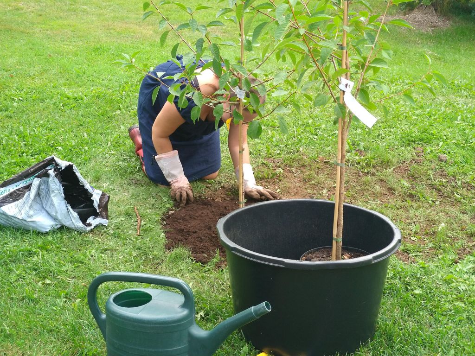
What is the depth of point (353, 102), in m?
1.57
